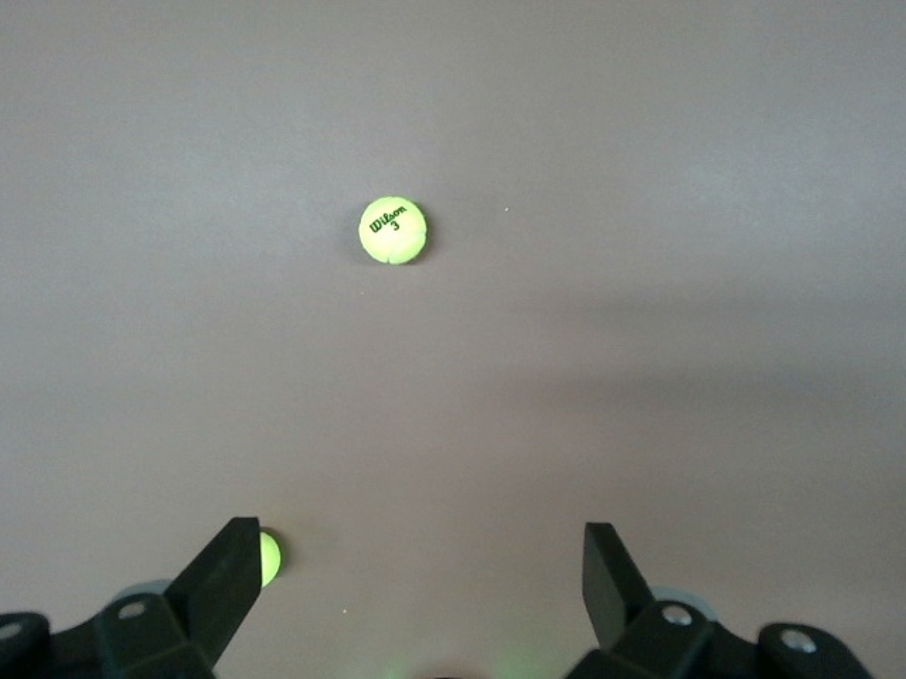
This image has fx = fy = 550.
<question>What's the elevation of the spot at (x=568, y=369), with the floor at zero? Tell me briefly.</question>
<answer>Its height is 0.0 cm.</answer>
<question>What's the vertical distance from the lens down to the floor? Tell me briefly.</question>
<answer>The camera is at 61.4 cm.</answer>
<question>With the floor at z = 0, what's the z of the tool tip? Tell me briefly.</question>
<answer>The tips are 46.5 cm up.</answer>
